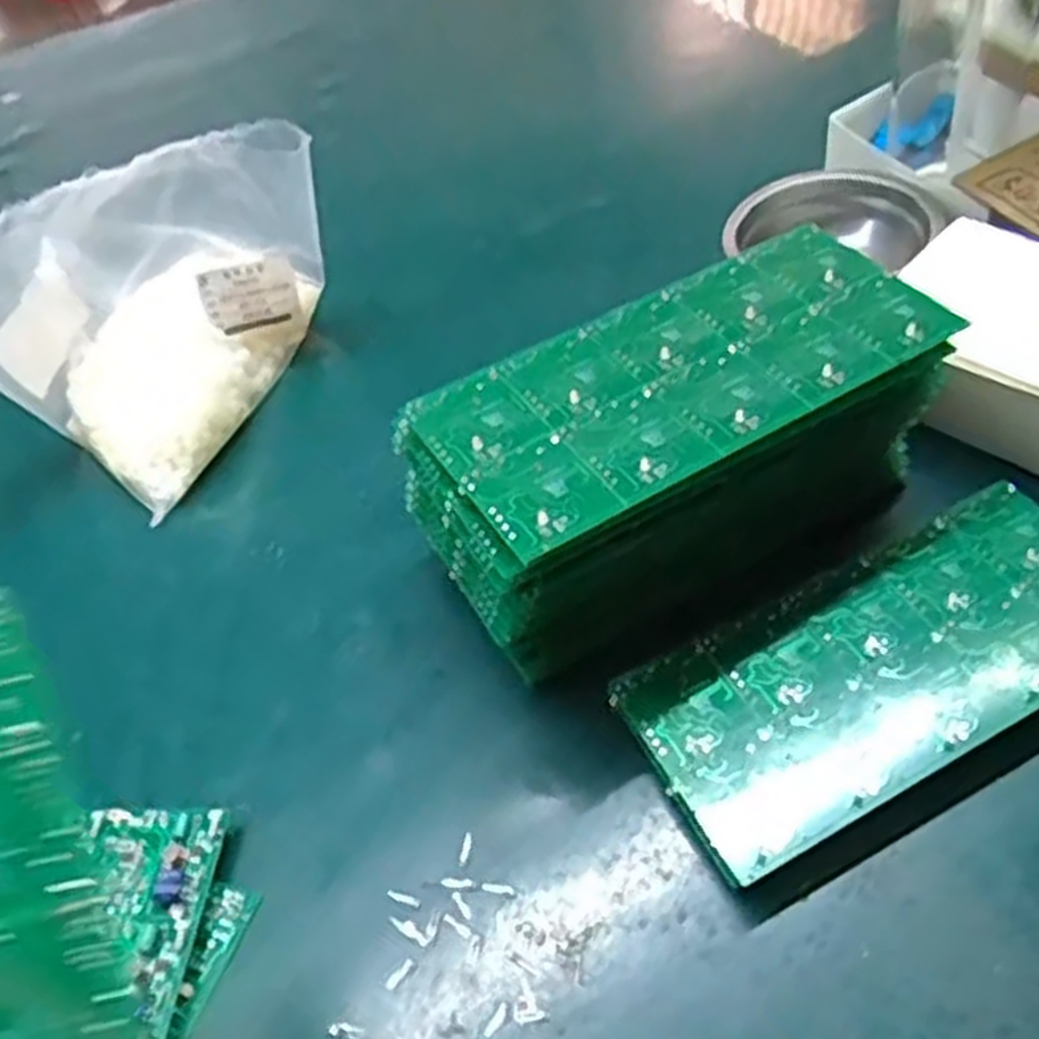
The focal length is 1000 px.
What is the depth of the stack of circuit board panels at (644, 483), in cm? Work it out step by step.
Opposite edges: (449, 578), (952, 310)
Physical size ≈ 26.2 cm
Size in the image = √((952 - 449)² + (578 - 310)²) = 570 px
Distance = focal length · physical size / size in the image = 1000 · 26.2 / 570 = 46.0 cm
